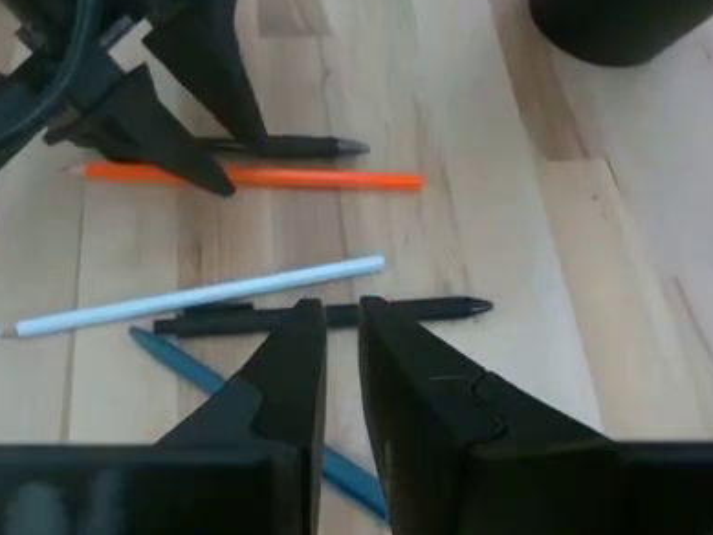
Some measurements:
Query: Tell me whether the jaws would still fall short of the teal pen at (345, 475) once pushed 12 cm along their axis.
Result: Nope.
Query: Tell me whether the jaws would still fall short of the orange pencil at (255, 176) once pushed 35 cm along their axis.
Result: Nope.
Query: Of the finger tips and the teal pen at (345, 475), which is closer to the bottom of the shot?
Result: The teal pen at (345, 475).
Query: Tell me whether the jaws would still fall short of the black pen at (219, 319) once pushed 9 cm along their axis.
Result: Yep.
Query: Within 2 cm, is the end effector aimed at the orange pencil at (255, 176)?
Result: Nope.
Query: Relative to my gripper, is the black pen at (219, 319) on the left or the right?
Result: Left.
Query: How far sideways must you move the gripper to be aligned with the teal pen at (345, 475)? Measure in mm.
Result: 13 mm to the right.
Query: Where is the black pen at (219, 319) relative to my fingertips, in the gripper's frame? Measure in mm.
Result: 39 mm to the left, 75 mm down and 127 mm forward.
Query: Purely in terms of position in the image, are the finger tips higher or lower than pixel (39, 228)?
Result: Lower.
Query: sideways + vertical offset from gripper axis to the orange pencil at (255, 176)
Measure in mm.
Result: 25 mm to the left and 27 mm down.
